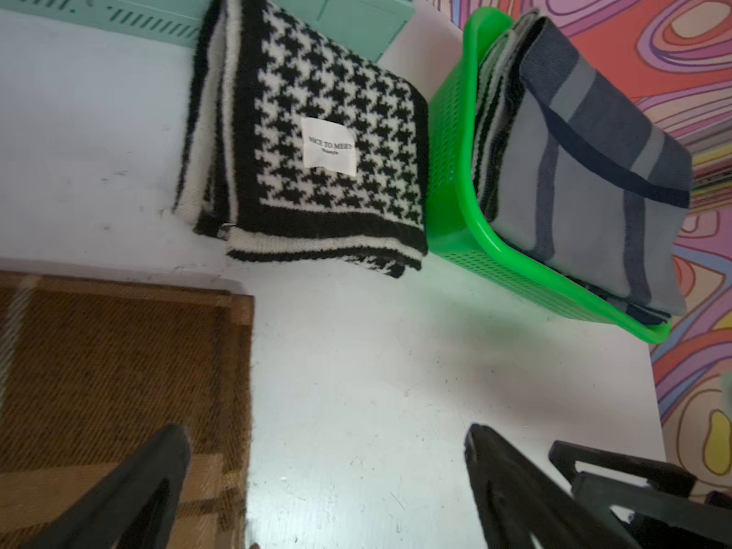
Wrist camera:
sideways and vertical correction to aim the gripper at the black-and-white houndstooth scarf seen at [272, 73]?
Left: 3.7 centimetres; up: 10.7 centimetres.
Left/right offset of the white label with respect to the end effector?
Right: 0.6 centimetres.
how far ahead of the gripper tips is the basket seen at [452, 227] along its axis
20.0 centimetres.
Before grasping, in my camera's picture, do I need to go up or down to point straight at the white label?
Up.
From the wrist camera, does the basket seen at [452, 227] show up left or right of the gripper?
Right.
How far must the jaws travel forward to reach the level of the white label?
20.6 centimetres.
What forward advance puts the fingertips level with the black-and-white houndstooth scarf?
19.6 centimetres.
